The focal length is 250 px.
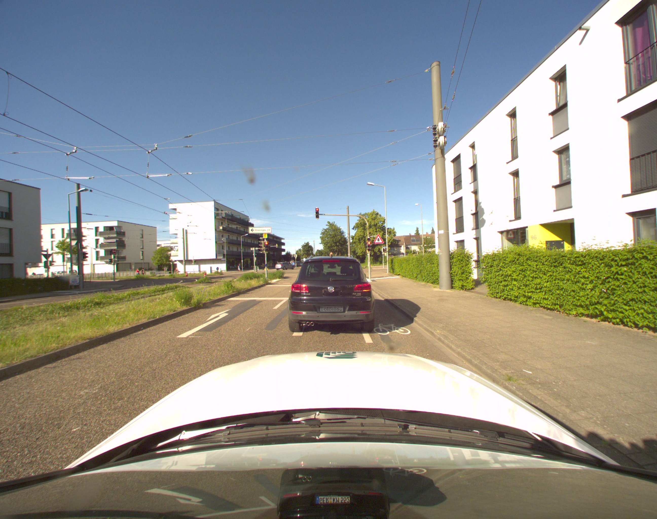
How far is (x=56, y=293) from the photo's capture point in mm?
18428

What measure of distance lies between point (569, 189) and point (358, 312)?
988 cm

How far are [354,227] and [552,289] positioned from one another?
47425 mm

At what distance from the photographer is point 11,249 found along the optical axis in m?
20.1

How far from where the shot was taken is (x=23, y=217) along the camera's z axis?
2083 centimetres

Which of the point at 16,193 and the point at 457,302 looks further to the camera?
the point at 16,193

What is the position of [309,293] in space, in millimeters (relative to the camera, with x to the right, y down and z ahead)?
(-464, 665, 4740)

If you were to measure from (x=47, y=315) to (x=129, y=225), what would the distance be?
69.7 metres

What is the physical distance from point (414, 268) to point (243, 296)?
10.3 meters

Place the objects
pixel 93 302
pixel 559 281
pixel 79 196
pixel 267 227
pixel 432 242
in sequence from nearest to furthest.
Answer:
pixel 559 281
pixel 93 302
pixel 267 227
pixel 79 196
pixel 432 242

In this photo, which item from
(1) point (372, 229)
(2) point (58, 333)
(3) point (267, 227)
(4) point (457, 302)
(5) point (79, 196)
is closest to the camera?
(2) point (58, 333)

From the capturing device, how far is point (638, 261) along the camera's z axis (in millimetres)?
4222

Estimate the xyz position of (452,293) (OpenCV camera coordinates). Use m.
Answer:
(4.52, 1.34, 9.31)

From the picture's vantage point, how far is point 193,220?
57.0 metres

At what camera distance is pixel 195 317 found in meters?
6.88

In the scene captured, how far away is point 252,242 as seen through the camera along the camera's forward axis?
79.9 meters

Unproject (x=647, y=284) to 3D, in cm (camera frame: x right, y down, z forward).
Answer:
(529, 44, 414)

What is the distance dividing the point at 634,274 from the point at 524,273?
8.09ft

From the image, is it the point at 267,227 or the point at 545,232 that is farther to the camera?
the point at 267,227

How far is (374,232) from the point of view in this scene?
49.0 m

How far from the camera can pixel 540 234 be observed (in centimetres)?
1036

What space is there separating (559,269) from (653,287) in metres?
1.72
